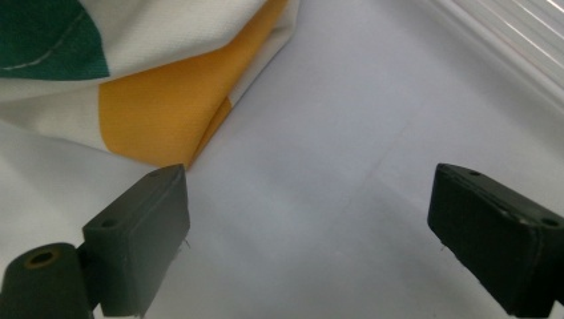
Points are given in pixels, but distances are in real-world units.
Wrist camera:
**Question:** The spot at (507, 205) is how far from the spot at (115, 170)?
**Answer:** Around 0.157 meters.

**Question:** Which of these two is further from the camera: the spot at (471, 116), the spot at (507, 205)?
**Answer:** The spot at (471, 116).

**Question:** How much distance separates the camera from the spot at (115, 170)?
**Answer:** Around 0.145 meters.

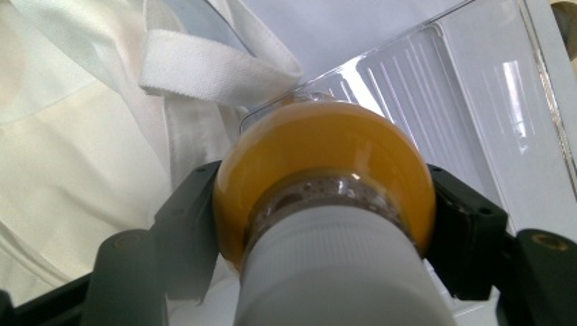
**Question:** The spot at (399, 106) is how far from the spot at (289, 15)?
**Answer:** Around 0.110 meters.

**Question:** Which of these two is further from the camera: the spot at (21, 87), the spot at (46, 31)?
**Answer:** The spot at (21, 87).

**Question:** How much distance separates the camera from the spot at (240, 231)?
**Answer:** Around 0.078 meters.

